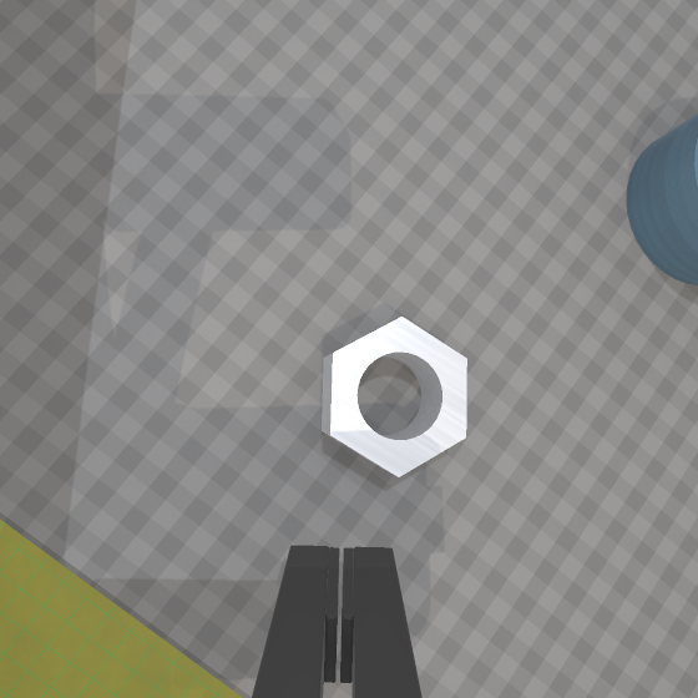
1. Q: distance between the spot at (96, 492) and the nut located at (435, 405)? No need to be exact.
Around 0.08 meters
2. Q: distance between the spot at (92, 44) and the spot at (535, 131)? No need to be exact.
Around 0.12 meters
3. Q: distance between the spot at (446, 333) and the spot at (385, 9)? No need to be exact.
Around 0.09 meters
